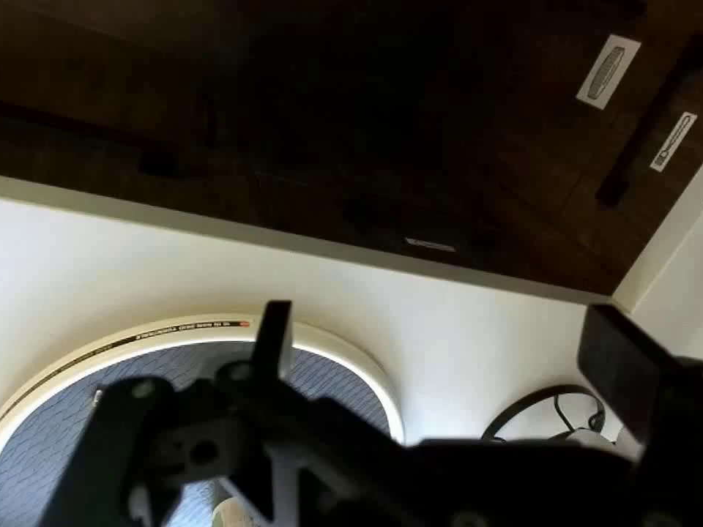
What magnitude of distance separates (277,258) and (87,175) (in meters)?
0.195

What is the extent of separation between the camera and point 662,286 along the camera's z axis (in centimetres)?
66.5

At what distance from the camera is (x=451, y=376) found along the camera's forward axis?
63.7 centimetres

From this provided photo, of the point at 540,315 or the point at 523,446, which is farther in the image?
the point at 540,315

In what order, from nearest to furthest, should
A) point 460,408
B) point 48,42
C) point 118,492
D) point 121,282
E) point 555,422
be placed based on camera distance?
point 118,492 → point 121,282 → point 48,42 → point 460,408 → point 555,422

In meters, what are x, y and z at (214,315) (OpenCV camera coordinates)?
(-0.124, 0.047, 0.485)

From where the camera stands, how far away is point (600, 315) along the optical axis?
15.1 centimetres

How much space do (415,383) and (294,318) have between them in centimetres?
18.5

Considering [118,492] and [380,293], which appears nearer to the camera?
[118,492]

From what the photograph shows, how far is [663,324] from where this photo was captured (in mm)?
708

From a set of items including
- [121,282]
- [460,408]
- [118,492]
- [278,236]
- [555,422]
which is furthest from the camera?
[555,422]

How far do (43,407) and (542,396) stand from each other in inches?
22.38

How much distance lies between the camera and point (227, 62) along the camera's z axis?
2.526 feet

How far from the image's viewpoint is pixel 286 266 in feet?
1.599

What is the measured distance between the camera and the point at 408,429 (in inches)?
26.20

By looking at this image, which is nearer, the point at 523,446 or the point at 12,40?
the point at 523,446

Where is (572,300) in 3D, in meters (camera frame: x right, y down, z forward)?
(0.259, 0.044, 0.641)

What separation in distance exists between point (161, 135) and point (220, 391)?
1.757 feet

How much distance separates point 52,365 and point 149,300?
10.3 cm

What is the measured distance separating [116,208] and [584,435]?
2.079 ft

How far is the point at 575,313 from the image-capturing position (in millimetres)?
641

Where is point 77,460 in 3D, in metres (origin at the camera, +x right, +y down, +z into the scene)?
(-0.045, 0.032, 0.087)

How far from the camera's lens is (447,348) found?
609 millimetres
